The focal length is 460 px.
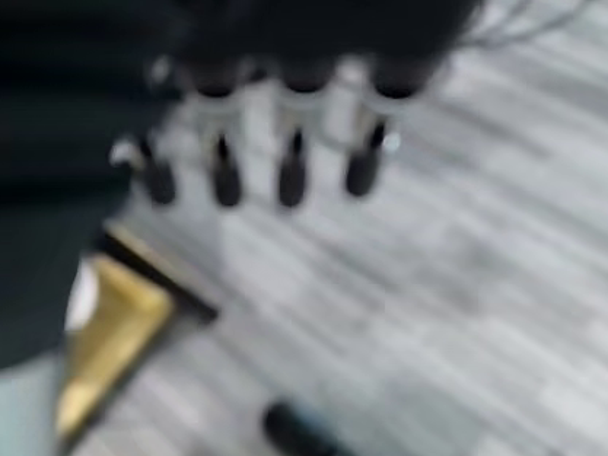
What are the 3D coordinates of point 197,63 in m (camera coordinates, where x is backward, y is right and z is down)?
(-0.105, -0.023, -0.036)

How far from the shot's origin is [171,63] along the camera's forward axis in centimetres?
9.7

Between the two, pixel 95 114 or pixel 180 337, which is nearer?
pixel 95 114

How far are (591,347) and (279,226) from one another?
0.462 metres

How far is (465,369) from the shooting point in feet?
2.041

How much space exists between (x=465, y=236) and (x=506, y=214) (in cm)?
6.8

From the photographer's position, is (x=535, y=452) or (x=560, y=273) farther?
(x=560, y=273)

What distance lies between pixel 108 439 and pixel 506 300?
0.606 metres

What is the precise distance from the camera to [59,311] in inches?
4.81

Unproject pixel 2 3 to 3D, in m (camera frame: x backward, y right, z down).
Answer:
(-0.074, -0.048, -0.035)

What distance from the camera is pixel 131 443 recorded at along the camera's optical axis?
2.040ft

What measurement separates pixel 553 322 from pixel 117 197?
2.192ft

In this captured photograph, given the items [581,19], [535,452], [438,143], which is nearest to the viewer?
[535,452]

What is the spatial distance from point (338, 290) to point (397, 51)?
0.599 m

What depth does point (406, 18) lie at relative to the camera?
0.094 m

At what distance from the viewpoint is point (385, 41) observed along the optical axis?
0.098 meters

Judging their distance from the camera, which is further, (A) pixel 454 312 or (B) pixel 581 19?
(B) pixel 581 19

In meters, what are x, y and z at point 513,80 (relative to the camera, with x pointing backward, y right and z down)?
(-0.813, 0.338, -0.234)

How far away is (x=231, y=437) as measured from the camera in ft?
2.006

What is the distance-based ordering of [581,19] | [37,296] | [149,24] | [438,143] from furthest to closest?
[581,19]
[438,143]
[37,296]
[149,24]

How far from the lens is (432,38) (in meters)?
0.099

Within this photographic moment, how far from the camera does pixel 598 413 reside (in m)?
0.588

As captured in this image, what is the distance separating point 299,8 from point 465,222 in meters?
0.671
